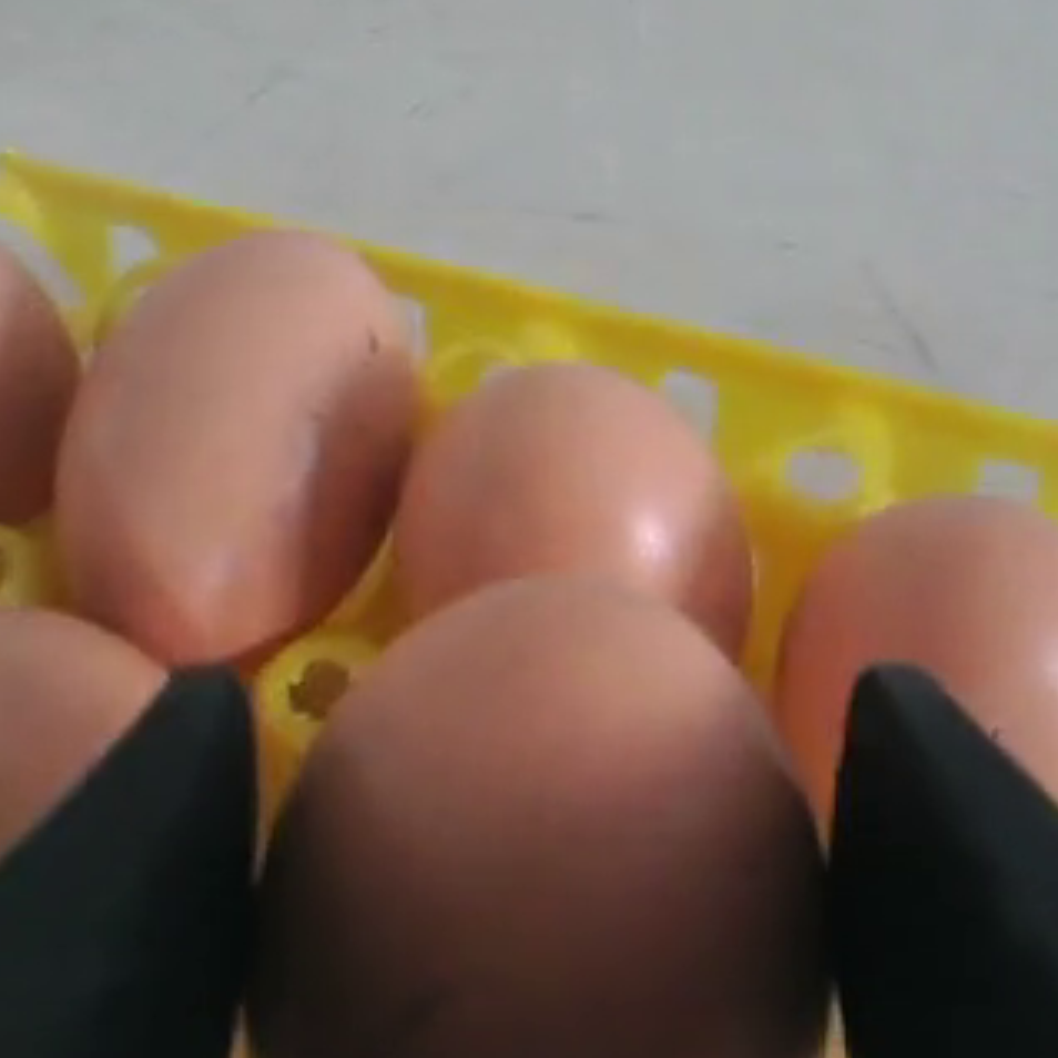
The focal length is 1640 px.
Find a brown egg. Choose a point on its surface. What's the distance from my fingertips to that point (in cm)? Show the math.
Where the fingertips would meet: pixel (552, 784), depth ≈ 12.0 cm
Brown egg: pixel (540, 986), depth ≈ 9.8 cm
Ahead = object depth − fingertip depth = 9.8 − 12.0 = -2.2 cm
Right of the fingertips ≈ -0.1 cm
Down from the fingertips ≈ 0.6 cm
Straight-line distance = √(ahead² + right² + down²) = √((-2.2)² + (-0.1)² + 0.6²) = 2.3 cm
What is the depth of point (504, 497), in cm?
18.5
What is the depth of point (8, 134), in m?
0.319
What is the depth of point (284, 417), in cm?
19.6
